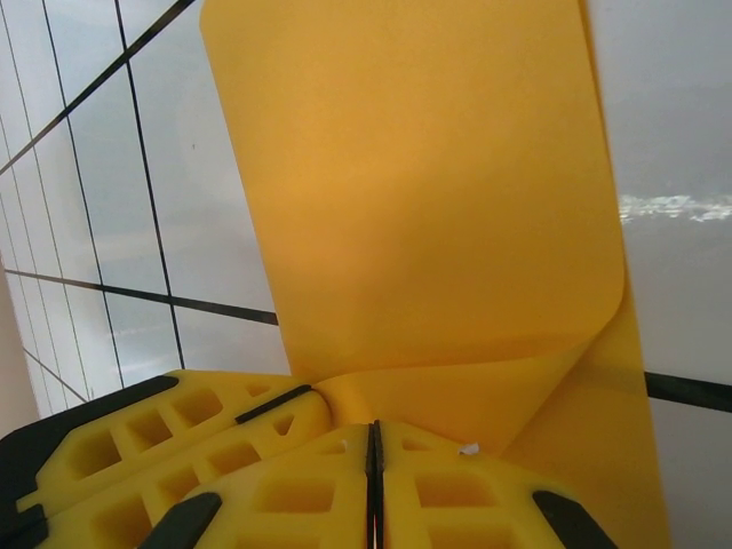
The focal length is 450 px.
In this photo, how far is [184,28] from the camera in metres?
0.14

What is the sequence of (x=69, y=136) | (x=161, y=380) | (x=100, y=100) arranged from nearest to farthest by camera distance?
(x=161, y=380) → (x=100, y=100) → (x=69, y=136)

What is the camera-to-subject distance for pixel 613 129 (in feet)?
0.21

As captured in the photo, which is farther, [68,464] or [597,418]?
[68,464]

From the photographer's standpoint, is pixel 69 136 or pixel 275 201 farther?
pixel 69 136

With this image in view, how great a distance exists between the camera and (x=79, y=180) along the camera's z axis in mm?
255

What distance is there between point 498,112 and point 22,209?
0.45 m

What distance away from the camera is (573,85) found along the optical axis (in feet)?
0.22

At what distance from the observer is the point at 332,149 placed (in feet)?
0.35

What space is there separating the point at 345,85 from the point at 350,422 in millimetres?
83

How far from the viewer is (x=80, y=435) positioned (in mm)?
101

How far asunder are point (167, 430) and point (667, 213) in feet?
0.38

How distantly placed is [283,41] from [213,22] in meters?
0.04

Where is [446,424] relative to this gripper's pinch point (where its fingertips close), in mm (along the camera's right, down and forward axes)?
(15, -3, 4)

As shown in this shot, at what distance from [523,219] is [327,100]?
2.15 inches

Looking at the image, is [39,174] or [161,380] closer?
[161,380]

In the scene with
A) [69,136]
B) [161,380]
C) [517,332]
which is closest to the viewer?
[517,332]

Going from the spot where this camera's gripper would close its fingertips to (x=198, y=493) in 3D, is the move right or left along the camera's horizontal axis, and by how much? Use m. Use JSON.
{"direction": "left", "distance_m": 0.026}

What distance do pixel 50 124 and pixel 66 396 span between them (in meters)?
0.26

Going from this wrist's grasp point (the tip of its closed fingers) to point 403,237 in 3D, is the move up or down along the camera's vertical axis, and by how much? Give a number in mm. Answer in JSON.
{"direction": "up", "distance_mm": 43}

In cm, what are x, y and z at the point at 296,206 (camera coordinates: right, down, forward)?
(-1.8, -1.9, 12.0)

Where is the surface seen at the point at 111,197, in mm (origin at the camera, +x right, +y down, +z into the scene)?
(-126, -41, 222)

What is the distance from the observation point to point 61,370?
0.41 meters

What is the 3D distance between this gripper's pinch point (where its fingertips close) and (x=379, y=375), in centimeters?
1.9

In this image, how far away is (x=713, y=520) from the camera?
6.6 centimetres

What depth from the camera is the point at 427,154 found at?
88 mm

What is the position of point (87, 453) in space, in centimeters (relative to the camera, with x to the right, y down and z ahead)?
(-6.3, 3.9, 10.1)
